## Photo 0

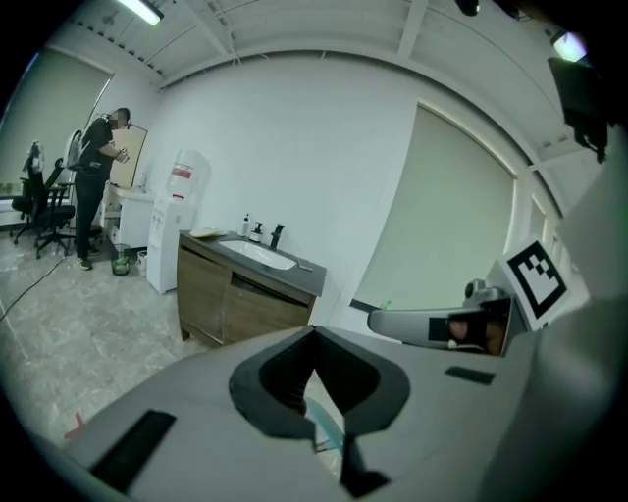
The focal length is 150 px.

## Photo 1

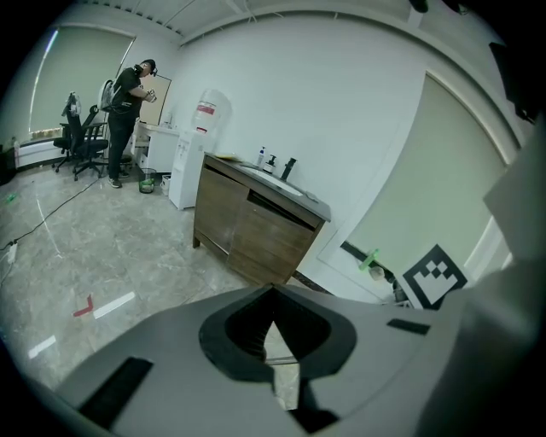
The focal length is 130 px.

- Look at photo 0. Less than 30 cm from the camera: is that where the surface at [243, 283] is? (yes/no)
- no
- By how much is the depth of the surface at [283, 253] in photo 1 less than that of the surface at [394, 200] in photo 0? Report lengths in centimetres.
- 44.6 cm
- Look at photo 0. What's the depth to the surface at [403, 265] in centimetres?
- 113.2 cm
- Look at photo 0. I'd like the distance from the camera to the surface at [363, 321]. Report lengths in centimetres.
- 112.0 cm
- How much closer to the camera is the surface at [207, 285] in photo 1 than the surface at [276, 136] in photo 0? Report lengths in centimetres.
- 19.6 cm
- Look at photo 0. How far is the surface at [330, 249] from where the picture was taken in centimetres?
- 102.6 cm
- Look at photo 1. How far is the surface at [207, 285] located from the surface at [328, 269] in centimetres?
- 99.4 cm
